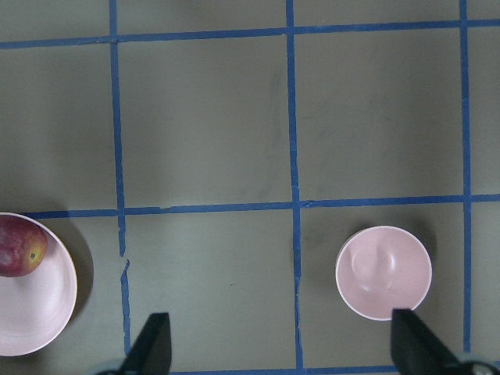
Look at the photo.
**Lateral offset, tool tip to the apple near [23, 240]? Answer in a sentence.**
The arm's lateral step to align the jaws with the apple near [23, 240] is 11.6 in left.

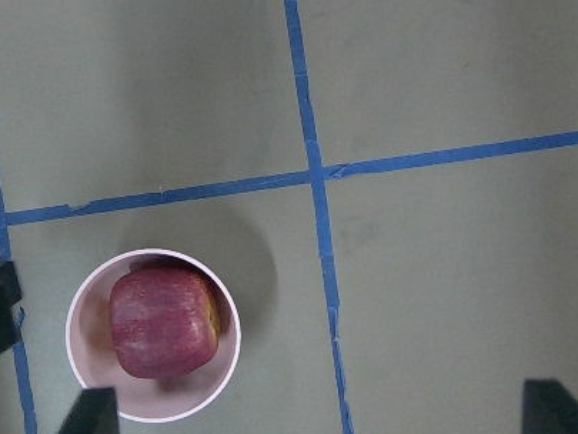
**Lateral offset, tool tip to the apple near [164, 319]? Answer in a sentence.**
The arm's lateral step to align the jaws with the apple near [164, 319] is 3.2 in left.

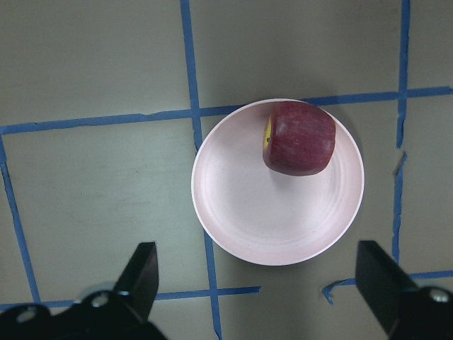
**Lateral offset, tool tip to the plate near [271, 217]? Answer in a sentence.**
The arm's lateral step to align the jaws with the plate near [271, 217] is 1.2 in right.

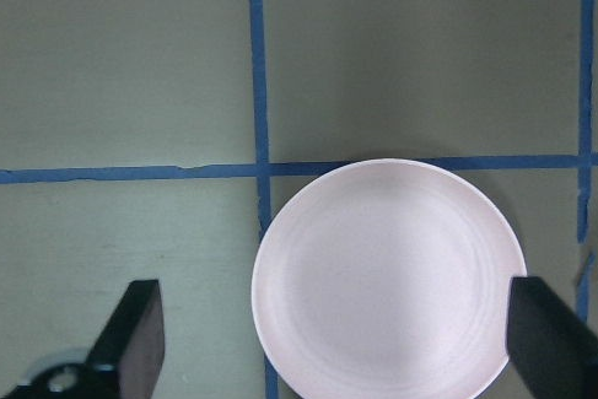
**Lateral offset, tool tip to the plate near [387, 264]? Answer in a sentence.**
The arm's lateral step to align the jaws with the plate near [387, 264] is 2.1 in right.

